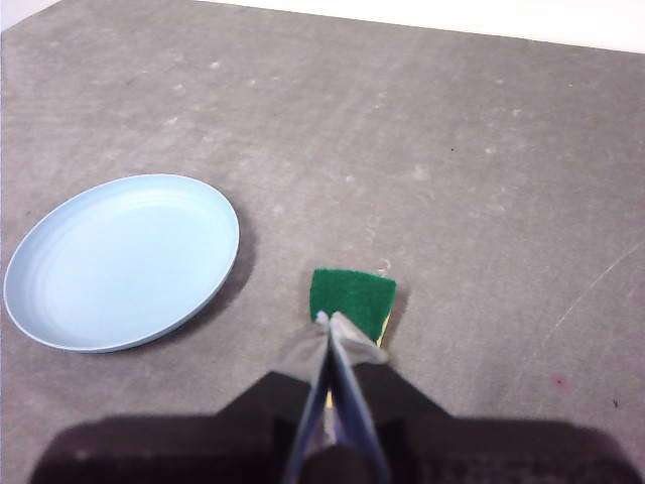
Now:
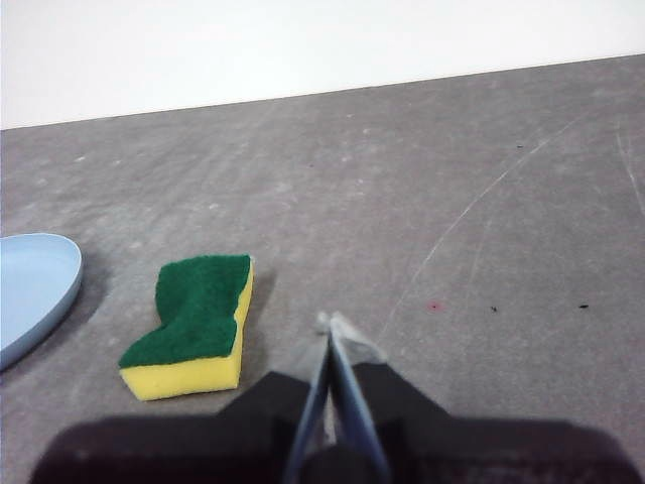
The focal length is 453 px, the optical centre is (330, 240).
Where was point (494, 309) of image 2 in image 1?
[615, 403]
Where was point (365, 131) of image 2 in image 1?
[515, 113]
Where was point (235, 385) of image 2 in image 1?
hidden
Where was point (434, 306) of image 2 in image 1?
[560, 381]
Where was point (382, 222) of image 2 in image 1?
[520, 256]
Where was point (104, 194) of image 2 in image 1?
[242, 126]
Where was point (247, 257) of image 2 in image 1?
[393, 283]
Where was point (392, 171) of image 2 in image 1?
[539, 187]
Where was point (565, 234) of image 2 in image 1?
out of view
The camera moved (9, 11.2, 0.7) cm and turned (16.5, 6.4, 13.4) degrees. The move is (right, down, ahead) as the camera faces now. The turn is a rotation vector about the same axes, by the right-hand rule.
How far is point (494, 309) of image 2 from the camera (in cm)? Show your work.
In image 1: (615, 403)
Lens distortion: small
Without the rotation = (615, 403) rotated by (-16.5, -6.4, -13.4) degrees = (627, 477)
Disparity in y = 477 − 309 = 168 px
Pixels from centre = 477 − 240 = 237 px
Depth = (focal length × move down − pixels from centre × move ahead) ÷ disparity = (453 × 11.2 − 237 × 0.7) ÷ 168 = (5073.6 − 165.9) ÷ 168 = 4907.7 ÷ 168 = 29.2 cm
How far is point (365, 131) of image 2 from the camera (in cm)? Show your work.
In image 1: (515, 113)
Lens distortion: small
Without the rotation = (515, 113) rotated by (-16.5, -6.4, -13.4) degrees = (435, 217)
Disparity in y = 217 − 131 = 86 px
Pixels from centre = 217 − 240 = -23 px
Depth = (focal length × move down − pixels from centre × move ahead) ÷ disparity = (453 × 11.2 − (-23) × 0.7) ÷ 86 = (5073.6 − (-16.1)) ÷ 86 = 5089.7 ÷ 86 = 59.2 cm
